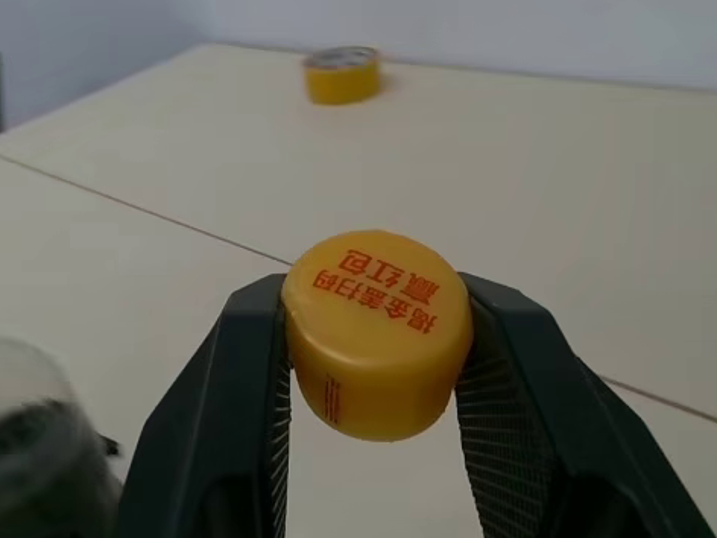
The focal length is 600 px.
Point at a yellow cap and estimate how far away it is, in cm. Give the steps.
Pixel: (379, 312)
Edge pixels: (369, 231), (392, 440)
Size in pixels = sqrt((392 - 369)^2 + (440 - 231)^2) = 210 px
Real size ≈ 3.0 cm
Depth = focal length * real size / size in pixels = 600 * 3.0 / 210 = 8.6 cm
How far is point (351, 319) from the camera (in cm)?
8.0
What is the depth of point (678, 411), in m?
0.264
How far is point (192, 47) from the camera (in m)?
0.879
